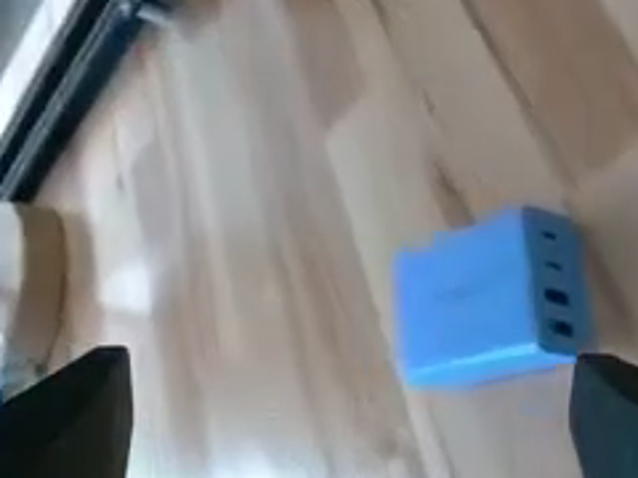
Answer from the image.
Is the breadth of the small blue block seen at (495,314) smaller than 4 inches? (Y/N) Y.
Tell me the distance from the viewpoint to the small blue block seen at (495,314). 10.0 inches.
